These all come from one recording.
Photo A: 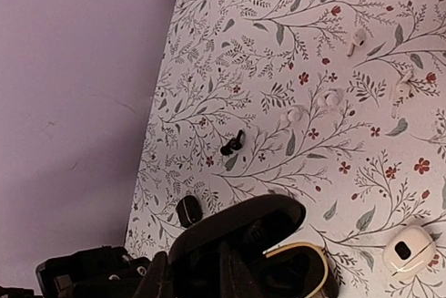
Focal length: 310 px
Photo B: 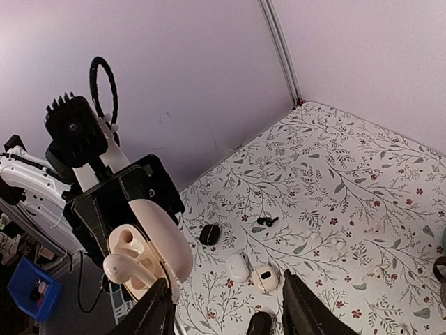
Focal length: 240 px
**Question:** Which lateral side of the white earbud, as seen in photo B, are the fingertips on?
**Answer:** Right.

